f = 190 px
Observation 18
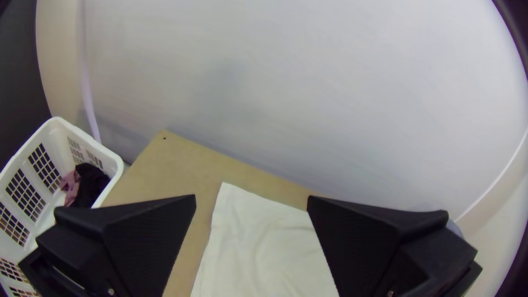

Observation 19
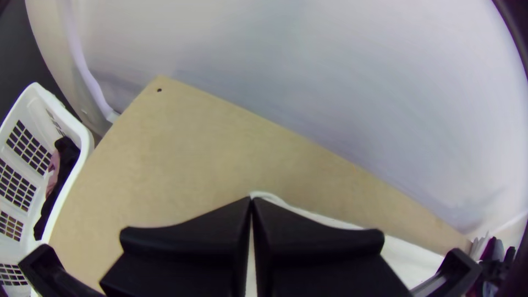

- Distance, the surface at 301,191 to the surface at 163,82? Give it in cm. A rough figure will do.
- around 24 cm
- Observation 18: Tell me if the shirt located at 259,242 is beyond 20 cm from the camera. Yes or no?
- yes
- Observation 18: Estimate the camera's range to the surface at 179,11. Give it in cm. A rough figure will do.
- around 30 cm
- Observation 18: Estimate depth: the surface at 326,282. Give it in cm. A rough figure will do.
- around 31 cm
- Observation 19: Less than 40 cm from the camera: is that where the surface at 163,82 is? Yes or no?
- yes
